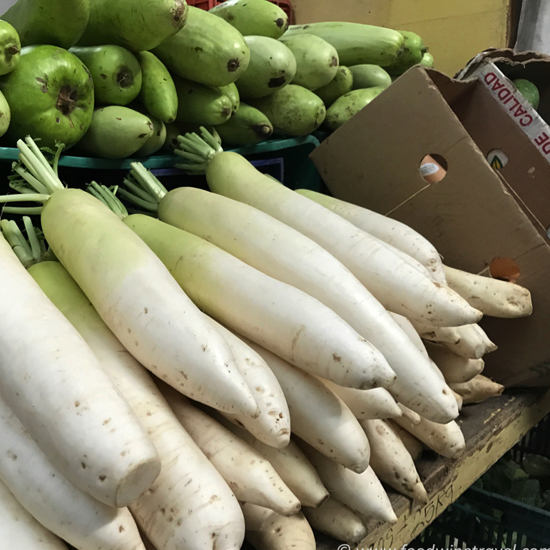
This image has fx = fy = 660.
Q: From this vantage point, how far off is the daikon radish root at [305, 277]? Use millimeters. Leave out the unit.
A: 598
